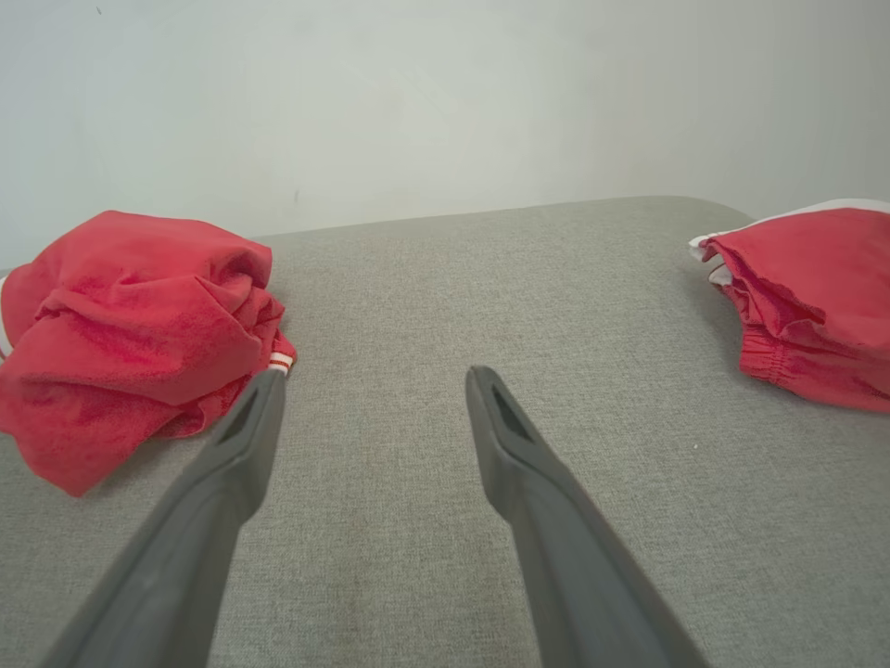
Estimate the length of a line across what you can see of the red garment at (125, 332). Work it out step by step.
Physical size ~ 12.1 cm
Edge pixels: (71, 230), (180, 436)
Size in the image = sqrt((180 - 71)**2 + (436 - 230)**2) = 233 px
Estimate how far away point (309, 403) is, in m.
0.247
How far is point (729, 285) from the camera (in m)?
0.257
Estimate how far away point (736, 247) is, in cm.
25.0
